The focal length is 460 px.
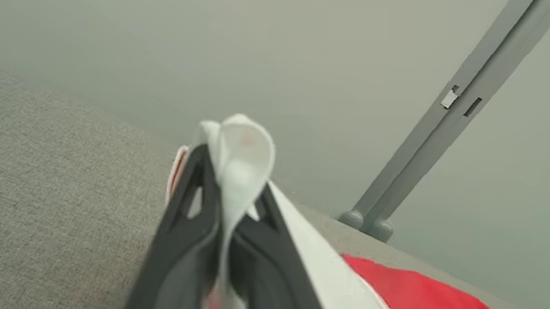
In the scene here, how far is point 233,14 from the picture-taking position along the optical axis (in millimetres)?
623

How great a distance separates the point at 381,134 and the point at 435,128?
78 mm

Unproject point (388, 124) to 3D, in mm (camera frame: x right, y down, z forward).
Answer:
(167, -43, 725)

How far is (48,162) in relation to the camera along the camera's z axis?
0.297 m

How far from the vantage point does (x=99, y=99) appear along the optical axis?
66.4 cm

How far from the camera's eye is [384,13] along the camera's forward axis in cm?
64.0

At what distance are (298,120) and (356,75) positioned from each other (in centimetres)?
10.5

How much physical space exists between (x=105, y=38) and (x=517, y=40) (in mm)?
561

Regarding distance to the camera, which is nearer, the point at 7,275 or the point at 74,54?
the point at 7,275

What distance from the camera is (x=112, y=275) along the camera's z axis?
0.250 metres

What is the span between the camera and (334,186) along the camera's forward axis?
0.774 m

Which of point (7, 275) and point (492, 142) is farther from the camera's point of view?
point (492, 142)

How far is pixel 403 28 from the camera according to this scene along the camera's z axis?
0.653m

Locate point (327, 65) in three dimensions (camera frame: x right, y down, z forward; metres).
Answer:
(0.073, -0.124, 0.671)

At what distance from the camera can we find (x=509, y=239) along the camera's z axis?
828 millimetres

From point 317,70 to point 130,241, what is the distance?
0.456m

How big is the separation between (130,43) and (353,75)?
1.050 ft

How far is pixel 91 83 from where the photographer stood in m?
0.652

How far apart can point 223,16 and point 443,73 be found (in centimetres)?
32.0

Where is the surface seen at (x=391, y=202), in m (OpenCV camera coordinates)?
(0.186, 0.080, 0.789)
